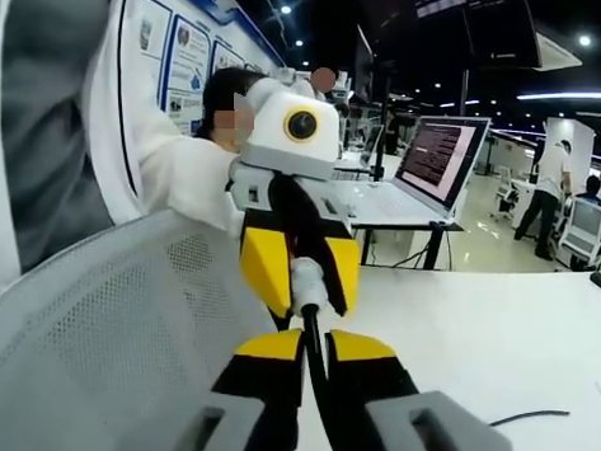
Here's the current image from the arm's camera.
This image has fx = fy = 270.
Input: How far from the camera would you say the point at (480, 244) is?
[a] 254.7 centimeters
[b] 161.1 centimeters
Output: [a] 254.7 centimeters
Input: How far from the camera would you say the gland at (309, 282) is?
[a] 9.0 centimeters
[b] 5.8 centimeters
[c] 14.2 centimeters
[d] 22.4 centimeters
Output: [c] 14.2 centimeters
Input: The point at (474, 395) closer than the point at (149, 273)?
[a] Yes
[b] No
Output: [b] No
